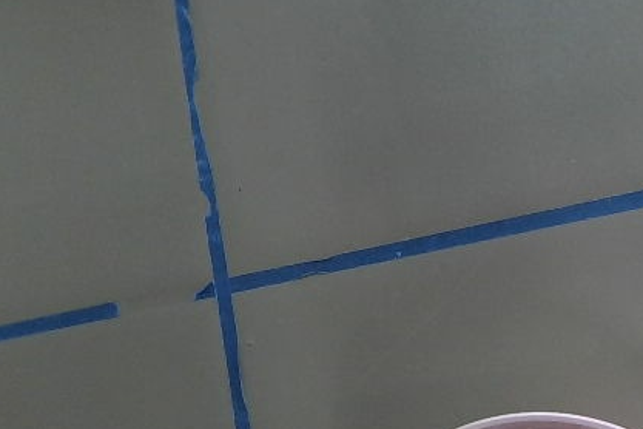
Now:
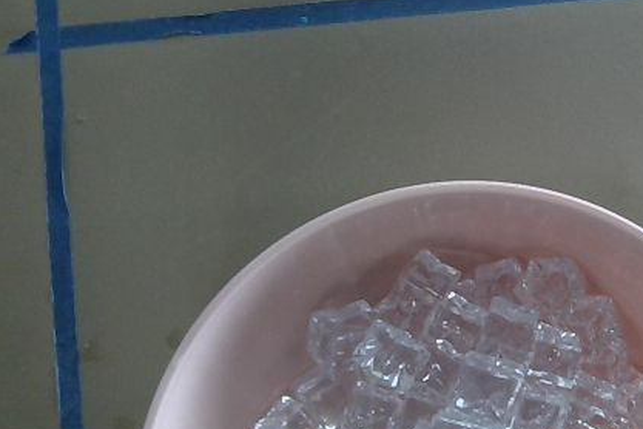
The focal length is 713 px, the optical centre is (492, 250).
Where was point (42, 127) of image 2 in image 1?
[224, 351]
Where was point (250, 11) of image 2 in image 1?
[359, 252]
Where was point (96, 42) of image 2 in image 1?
[255, 286]
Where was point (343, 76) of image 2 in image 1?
[430, 293]
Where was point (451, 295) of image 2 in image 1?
out of view
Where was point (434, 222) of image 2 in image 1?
out of view
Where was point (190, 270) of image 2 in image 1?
out of view
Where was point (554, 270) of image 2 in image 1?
out of view
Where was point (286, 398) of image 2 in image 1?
out of view
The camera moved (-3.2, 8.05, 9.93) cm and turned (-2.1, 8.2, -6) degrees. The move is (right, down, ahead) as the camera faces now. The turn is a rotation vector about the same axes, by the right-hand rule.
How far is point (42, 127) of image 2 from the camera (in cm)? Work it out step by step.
Match in image 1: (224, 351)
Lens distortion: small
With the camera's turn undone = (224, 351) rotated by (2.1, -8.2, 6) degrees = (93, 295)
Shift in y = 295 - 127 = 168 px
Pixels from centre = 295 - 250 = 45 px
Depth = (focal length * move down - pixels from centre * move ahead) / shift = (713 * 8.05 - 45 * 9.93) / 168 = (5739.65 - 446.85) / 168 = 5292.8 / 168 = 31.5 cm
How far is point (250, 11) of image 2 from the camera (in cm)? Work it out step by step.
Match in image 1: (359, 252)
Lens distortion: small
With the camera's turn undone = (359, 252) rotated by (2.1, -8.2, 6) degrees = (252, 205)
Shift in y = 205 - 11 = 194 px
Pixels from centre = 205 - 250 = -45 px
Depth = (focal length * move down - pixels from centre * move ahead) / shift = (713 * 8.05 - (-45) * 9.93) / 194 = (5739.65 - (-446.85)) / 194 = 6186.5 / 194 = 31.9 cm
